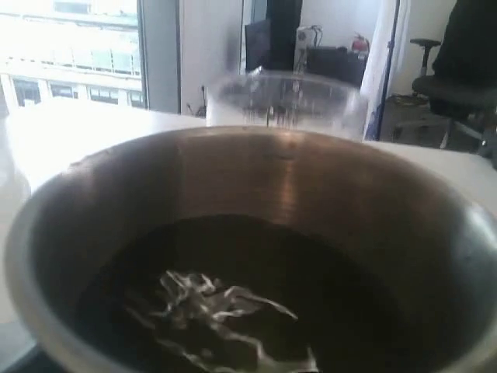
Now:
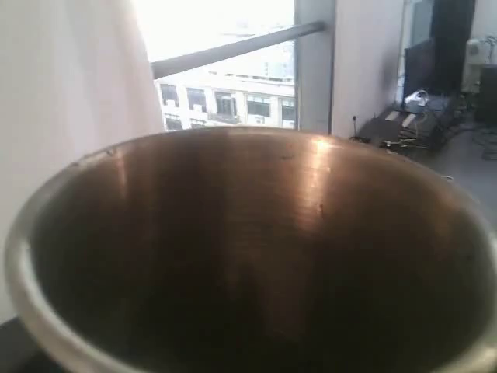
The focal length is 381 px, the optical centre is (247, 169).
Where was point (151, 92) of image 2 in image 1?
out of view
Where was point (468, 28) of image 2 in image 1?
[298, 16]
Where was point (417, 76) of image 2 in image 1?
[256, 53]
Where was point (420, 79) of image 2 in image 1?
[259, 56]
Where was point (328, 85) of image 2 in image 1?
[177, 46]
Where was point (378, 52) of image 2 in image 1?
[222, 25]
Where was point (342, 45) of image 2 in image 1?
[188, 8]
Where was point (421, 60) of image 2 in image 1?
[260, 38]
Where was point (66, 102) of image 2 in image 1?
out of view
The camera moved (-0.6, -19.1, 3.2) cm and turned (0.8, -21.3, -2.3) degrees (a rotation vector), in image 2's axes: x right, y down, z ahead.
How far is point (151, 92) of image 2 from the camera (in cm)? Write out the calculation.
Same point in image 1: out of view, so can't triangulate
Estimated depth ≈ 57.2 cm
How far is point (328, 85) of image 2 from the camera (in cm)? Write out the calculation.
Same point in image 1: (177, 46)
Lens distortion: small
Without the rotation = (177, 46) rotated by (-0.8, 21.3, 2.3) degrees = (325, 52)
Disparity in y = 52 - 85 = -33 px
Pixels from centre = 52 - 169 = -117 px
Depth = (focal length * move down - pixels from centre * move ahead) / disparity = (381 * (-19.1) - (-117) * 3.2) / (-33) = (-7277.1 - (-374.4)) / (-33) = -6902.7 / (-33) = 209.2 cm
